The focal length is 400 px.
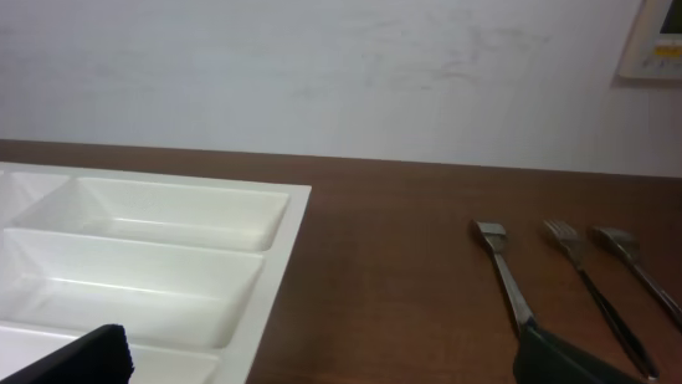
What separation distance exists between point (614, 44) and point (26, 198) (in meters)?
0.781

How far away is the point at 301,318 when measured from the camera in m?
0.324

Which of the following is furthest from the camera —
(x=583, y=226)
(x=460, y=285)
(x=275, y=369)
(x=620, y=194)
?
(x=620, y=194)

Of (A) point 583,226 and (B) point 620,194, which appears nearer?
(A) point 583,226

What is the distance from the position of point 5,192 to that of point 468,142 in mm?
616

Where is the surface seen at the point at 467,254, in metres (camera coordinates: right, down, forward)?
(0.128, 0.063, 0.416)

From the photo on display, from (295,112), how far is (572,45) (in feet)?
1.317

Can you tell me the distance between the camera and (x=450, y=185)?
1.811 ft

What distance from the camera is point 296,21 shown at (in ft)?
1.861

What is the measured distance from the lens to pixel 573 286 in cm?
38.1

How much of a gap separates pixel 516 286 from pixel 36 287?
434 mm

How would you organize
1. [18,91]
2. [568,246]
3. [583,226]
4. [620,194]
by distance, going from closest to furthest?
[568,246] → [583,226] → [620,194] → [18,91]

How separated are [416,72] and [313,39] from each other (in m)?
0.156

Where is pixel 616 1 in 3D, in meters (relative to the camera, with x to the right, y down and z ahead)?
(0.365, -0.252, 0.555)

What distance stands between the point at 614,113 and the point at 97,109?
796 millimetres

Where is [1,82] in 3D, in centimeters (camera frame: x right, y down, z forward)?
(-54.8, -17.7, 61.7)

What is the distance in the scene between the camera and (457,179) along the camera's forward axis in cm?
57.4

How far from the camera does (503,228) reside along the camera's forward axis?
465 millimetres

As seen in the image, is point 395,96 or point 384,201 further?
point 395,96

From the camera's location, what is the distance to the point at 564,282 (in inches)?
15.18

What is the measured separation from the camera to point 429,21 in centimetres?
56.5

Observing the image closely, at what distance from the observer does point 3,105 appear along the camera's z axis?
63.2 centimetres

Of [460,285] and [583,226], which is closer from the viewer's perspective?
[460,285]
